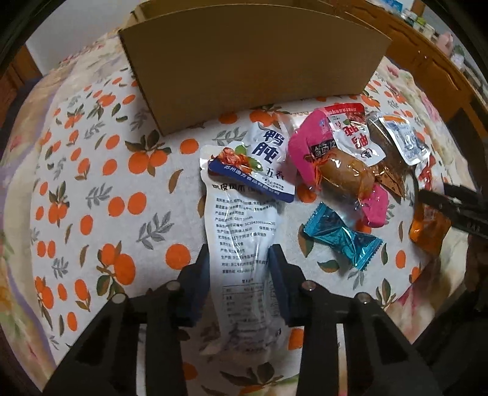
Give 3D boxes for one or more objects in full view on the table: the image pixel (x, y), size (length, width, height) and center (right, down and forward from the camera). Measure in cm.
- pink snack packet: [312, 140]; [7.1, 3.4, 4.7]; [5.9, -4.3, 15.3] cm
- teal foil candy wrapper: [325, 225]; [6.5, 3.4, 2.4]; [8.2, 3.2, 13.8] cm

